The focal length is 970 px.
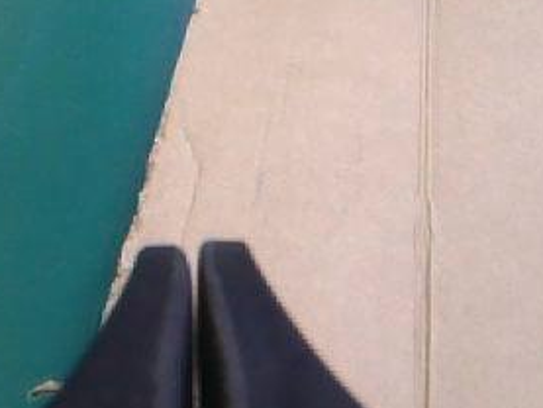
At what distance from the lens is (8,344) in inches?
12.41

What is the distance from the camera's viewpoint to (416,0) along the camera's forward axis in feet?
1.43

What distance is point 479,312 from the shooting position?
1.083 ft

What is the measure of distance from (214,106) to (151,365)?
0.30 metres

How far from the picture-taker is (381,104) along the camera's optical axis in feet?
1.28

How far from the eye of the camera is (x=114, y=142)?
37.3 cm

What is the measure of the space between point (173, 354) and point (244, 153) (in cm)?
27.8

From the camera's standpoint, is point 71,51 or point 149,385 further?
point 71,51

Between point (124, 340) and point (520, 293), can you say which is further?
point (520, 293)

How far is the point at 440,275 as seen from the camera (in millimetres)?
339

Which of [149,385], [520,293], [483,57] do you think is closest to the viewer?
[149,385]

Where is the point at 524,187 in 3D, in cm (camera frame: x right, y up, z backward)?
(9.1, 0.7, -36.6)

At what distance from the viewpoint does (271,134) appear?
1.240 feet

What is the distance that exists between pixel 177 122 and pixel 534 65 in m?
0.15

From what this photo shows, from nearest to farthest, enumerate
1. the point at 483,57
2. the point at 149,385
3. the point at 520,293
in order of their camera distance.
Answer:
the point at 149,385, the point at 520,293, the point at 483,57

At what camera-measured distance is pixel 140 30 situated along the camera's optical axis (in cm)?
41.9

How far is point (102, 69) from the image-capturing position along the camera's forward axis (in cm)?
40.1

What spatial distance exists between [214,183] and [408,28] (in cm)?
12.6

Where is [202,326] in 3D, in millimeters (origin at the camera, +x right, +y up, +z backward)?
(-7, -12, -99)

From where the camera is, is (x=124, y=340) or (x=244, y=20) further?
(x=244, y=20)

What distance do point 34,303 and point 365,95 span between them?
0.514 feet

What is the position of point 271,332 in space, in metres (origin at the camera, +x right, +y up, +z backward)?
(0.000, -0.012, -0.096)
